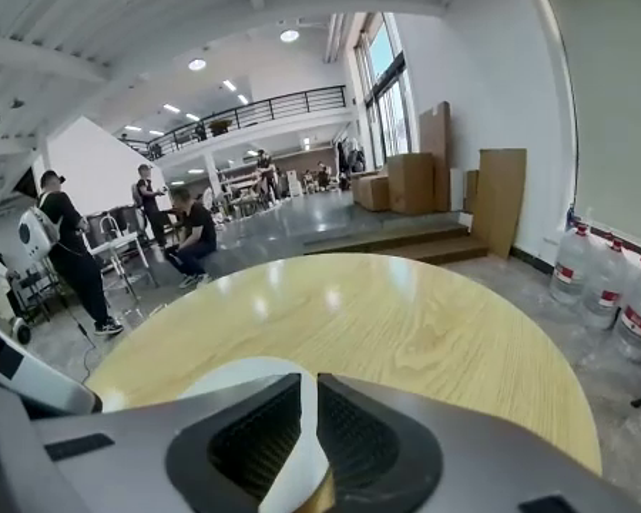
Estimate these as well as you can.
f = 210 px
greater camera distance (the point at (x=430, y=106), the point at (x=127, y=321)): The point at (x=430, y=106)
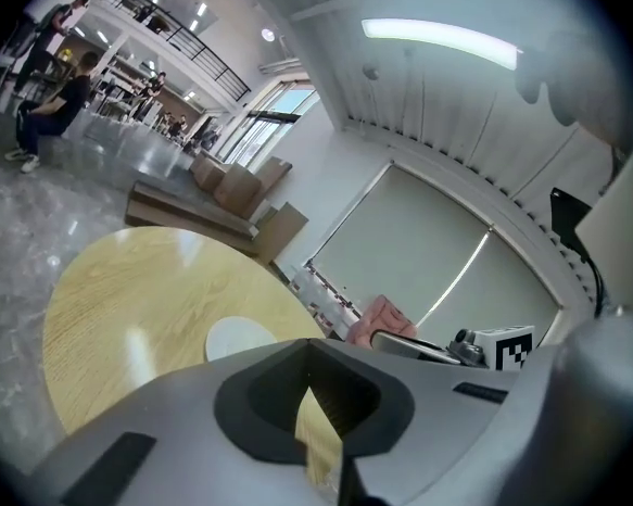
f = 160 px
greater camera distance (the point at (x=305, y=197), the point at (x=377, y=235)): The point at (x=305, y=197)
